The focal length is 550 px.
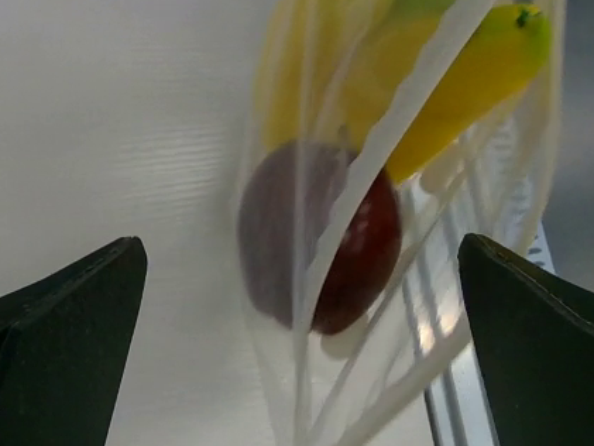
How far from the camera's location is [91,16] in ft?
1.30

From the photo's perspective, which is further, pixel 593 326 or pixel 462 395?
pixel 462 395

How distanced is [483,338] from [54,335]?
0.10 meters

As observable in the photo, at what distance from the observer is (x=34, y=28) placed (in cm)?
38.3

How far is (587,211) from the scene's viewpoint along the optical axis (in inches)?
18.40

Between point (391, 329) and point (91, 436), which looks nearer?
point (91, 436)

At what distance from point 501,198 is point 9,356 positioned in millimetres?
424

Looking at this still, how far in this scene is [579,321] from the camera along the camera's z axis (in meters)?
0.09

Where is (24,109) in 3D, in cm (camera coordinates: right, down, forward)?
(-18.7, -7.8, 37.1)

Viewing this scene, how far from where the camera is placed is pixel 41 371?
0.310 feet

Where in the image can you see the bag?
[402,123]

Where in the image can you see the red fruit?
[325,242]

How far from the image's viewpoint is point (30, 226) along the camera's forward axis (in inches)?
14.07

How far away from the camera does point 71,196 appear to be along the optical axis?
1.205 ft

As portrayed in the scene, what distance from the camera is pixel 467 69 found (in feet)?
0.66

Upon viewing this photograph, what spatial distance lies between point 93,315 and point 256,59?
33.7 cm

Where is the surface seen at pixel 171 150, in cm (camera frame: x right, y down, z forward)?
(-9.0, -5.2, 39.1)

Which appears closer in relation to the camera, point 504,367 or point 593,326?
point 593,326

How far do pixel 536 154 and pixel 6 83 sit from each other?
0.42 metres
